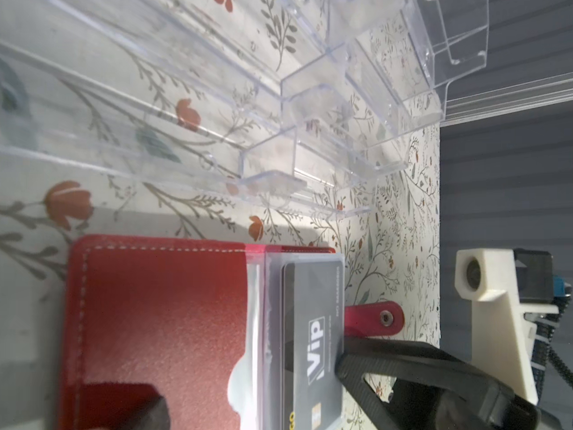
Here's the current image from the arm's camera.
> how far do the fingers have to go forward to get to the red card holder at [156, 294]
That'd be 0.6 in.
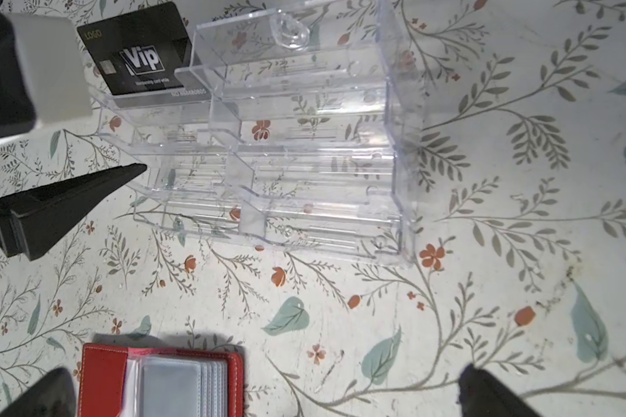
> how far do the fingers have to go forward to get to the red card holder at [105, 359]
That'd be 6.0 in.
